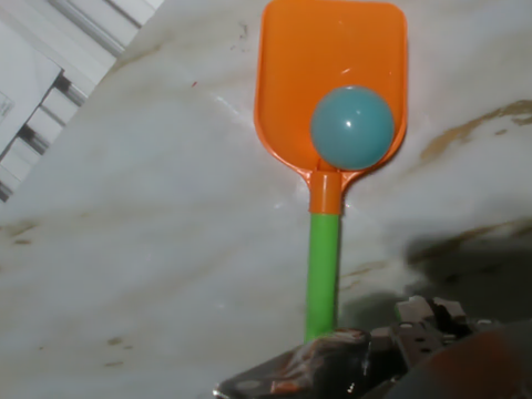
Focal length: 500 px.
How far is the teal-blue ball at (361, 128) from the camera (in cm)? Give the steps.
Physical size ≈ 5.3 cm
Edge pixels: (310, 128), (394, 128)
Apparent size = 394 − 310 = 84 px
Distance from the camera = focal length × physical size / apparent size = 500 × 5.3 / 84 = 31.5 cm
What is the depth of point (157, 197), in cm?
36.6
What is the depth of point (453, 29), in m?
0.358
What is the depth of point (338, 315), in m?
0.366
